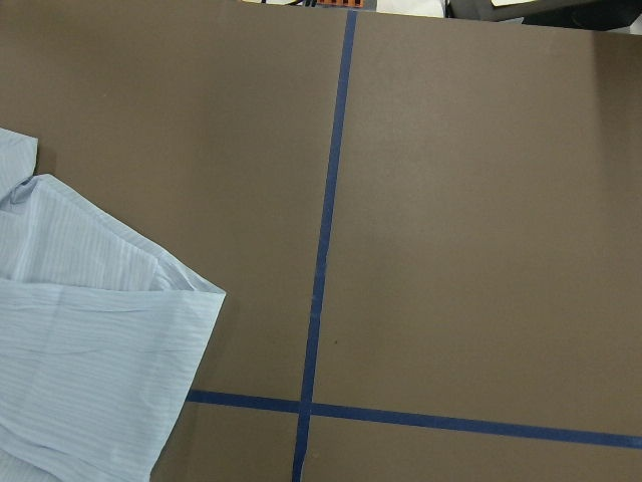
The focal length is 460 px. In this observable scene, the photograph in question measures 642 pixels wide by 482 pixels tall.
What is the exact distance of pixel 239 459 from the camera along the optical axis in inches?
15.13

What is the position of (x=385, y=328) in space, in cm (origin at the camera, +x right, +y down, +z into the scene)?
(5.6, 7.9, 41.0)

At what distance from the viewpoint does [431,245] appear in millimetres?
428

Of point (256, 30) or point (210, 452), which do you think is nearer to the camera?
point (210, 452)

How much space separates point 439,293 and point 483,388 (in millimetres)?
87

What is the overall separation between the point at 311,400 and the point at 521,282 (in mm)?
214

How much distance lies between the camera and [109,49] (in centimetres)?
48.1

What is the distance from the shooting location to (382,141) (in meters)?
0.45

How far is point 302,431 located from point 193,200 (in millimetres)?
231

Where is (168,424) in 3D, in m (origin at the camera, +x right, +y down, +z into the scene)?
(-0.126, 0.151, 0.379)

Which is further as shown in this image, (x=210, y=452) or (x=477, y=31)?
(x=477, y=31)

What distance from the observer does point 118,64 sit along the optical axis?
47.7 centimetres

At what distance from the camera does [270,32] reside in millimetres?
485

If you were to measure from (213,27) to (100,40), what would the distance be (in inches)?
4.64

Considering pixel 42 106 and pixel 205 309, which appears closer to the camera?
pixel 205 309

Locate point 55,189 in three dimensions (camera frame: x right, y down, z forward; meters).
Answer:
(-0.253, -0.048, 0.440)

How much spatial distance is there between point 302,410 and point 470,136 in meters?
0.30

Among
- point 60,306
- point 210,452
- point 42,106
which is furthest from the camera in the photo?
point 42,106

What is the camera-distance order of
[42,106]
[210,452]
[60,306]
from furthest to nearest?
[42,106], [60,306], [210,452]

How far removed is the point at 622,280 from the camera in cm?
42.0

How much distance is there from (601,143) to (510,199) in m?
0.11

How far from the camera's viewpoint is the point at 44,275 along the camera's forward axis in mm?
423

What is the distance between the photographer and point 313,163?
0.45 m
